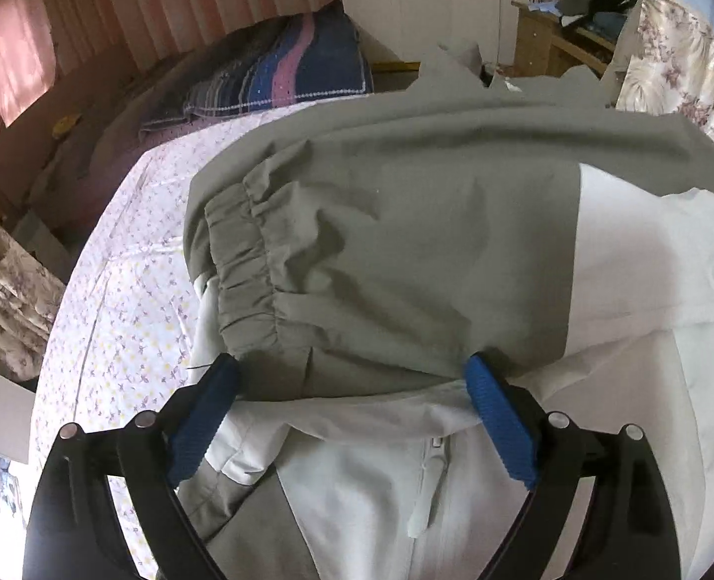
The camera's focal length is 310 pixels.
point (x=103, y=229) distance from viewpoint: 22.5 centimetres
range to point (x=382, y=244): 12.3 centimetres
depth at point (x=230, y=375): 10.3 centimetres
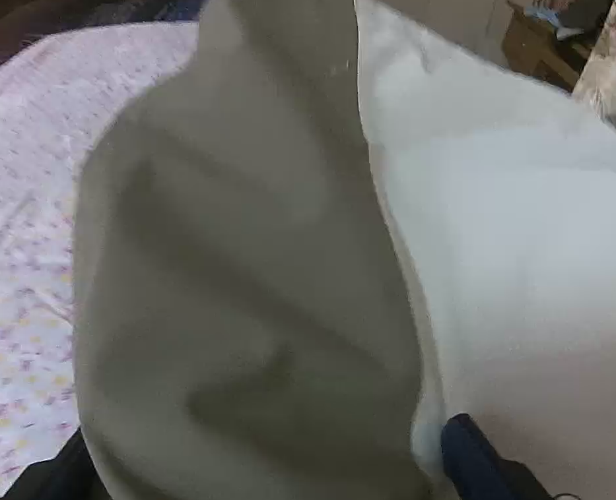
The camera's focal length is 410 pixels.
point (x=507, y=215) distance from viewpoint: 16.8 centimetres
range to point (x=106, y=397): 7.8 centimetres
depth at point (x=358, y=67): 17.2 centimetres
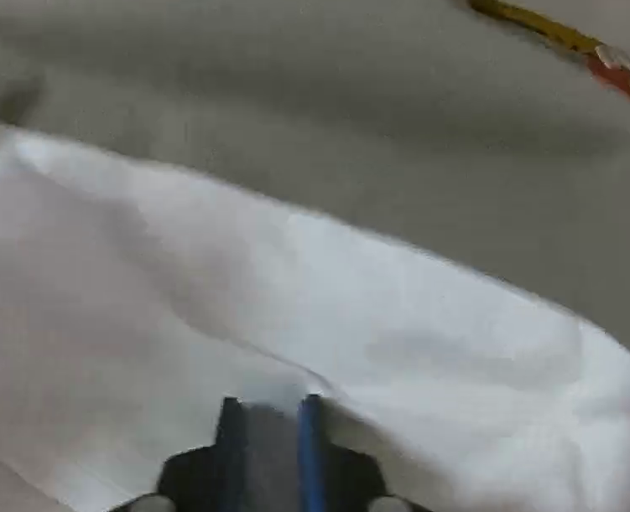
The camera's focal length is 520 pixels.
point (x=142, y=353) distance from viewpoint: 12.8 centimetres
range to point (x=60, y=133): 15.6 centimetres
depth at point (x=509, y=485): 11.2 centimetres
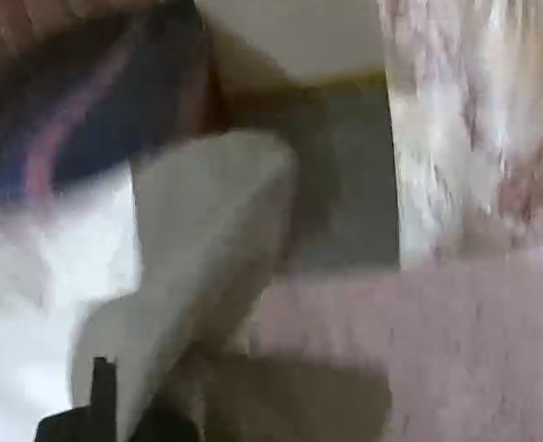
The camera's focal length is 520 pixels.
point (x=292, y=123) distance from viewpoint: 229.8 centimetres
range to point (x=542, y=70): 27.4 centimetres
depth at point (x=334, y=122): 224.0 centimetres
